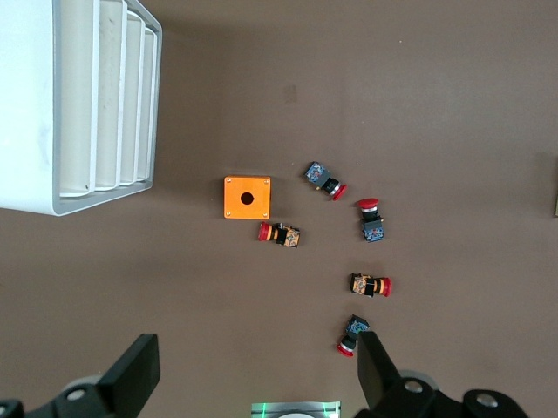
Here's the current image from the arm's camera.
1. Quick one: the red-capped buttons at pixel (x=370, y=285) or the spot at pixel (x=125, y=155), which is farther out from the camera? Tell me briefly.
Looks like the red-capped buttons at pixel (x=370, y=285).
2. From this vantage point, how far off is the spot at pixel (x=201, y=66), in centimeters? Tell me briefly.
About 59.5 cm.
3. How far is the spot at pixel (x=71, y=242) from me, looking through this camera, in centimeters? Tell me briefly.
Estimated at 65.1 cm.
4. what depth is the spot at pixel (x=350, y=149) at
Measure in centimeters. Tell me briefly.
62.7 cm or so.
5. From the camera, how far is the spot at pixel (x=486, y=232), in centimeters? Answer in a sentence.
Its depth is about 66.2 cm.
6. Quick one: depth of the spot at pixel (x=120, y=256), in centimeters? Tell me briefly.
65.8 cm, roughly.
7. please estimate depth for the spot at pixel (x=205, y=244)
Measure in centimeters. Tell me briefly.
About 65.6 cm.
